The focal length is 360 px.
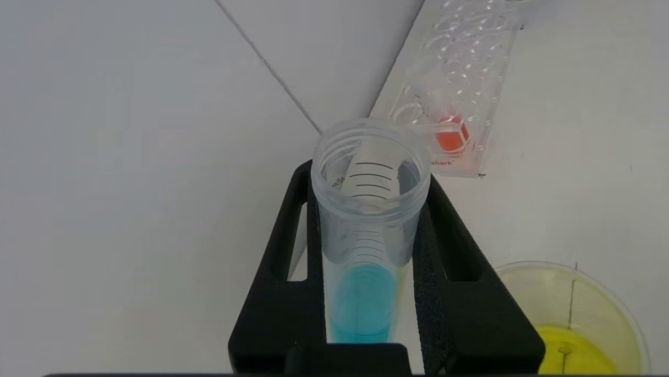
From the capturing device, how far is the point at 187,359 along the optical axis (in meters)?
0.32

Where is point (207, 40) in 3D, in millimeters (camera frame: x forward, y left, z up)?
(338, 123, 143)

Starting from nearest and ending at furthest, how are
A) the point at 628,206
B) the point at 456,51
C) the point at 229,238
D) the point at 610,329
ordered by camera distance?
1. the point at 610,329
2. the point at 628,206
3. the point at 229,238
4. the point at 456,51

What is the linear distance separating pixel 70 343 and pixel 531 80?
489mm

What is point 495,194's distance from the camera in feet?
1.10

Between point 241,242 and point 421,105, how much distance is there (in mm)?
225

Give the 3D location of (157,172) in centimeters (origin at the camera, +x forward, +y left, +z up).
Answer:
(30.1, 15.2, 1.4)

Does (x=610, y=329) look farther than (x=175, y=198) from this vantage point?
No

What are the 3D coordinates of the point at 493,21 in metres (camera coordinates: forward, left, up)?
(0.434, -0.196, 0.206)

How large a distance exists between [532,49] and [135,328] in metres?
0.50

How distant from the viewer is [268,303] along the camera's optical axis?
7.3cm

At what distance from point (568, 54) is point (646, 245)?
23.2 centimetres

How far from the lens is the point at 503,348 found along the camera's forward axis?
0.06 m

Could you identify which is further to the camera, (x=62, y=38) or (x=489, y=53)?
(x=489, y=53)

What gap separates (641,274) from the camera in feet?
0.81

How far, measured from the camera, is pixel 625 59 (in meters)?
0.35

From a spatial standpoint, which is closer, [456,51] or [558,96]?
[558,96]

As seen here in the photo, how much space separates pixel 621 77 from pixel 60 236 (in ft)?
1.63

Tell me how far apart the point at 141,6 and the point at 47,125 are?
125mm

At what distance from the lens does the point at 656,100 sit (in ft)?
1.01

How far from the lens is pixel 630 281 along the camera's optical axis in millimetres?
247

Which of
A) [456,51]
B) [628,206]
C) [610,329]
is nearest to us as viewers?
[610,329]

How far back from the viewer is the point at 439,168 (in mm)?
371
